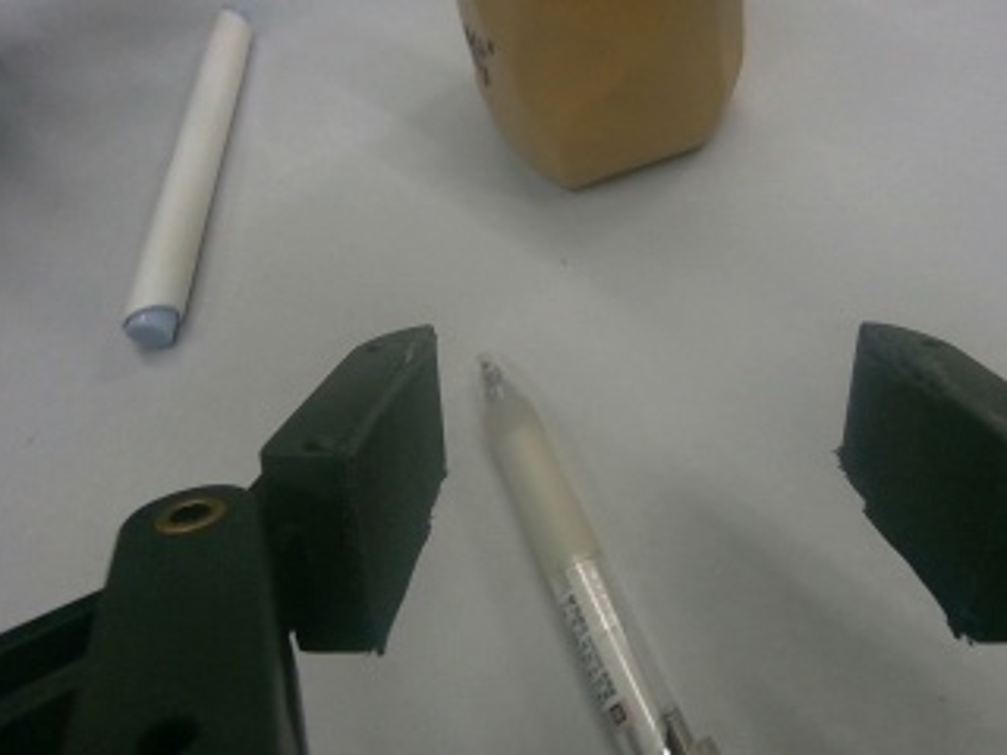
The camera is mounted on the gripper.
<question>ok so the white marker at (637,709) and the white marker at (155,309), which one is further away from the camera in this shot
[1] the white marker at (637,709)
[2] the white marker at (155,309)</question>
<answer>[2] the white marker at (155,309)</answer>
